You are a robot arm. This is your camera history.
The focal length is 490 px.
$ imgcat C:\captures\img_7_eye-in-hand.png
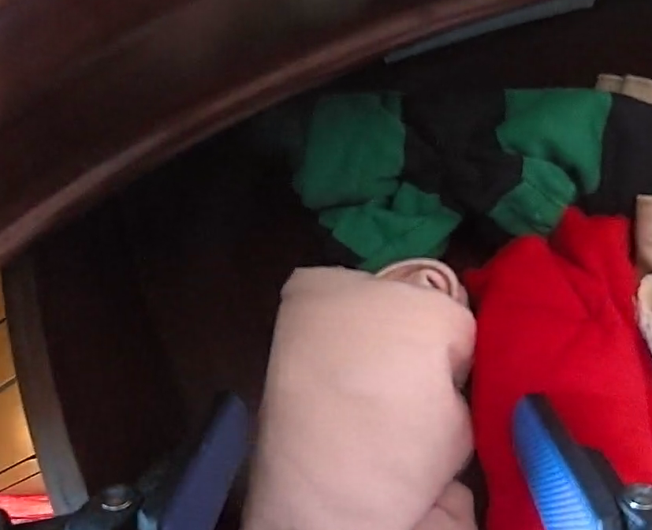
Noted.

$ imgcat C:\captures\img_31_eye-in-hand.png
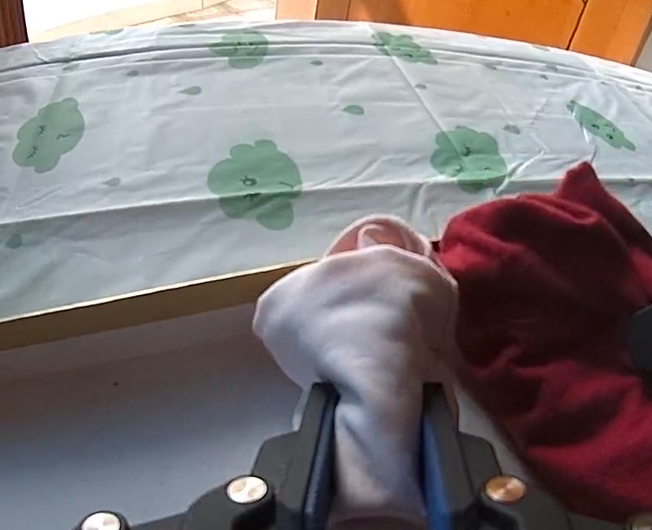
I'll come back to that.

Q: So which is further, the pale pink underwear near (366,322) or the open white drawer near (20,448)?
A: the open white drawer
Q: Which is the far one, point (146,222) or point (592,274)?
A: point (146,222)
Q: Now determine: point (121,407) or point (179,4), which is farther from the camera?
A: point (179,4)
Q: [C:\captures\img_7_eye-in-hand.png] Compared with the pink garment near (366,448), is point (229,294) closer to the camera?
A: no
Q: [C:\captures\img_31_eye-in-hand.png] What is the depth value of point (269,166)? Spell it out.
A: nine inches
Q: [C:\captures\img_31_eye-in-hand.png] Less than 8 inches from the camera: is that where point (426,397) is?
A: yes
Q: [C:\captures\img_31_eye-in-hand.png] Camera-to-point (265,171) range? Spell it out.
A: nine inches
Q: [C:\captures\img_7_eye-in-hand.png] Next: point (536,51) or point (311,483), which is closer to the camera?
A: point (311,483)
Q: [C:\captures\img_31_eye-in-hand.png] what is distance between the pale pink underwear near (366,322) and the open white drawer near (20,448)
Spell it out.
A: five inches
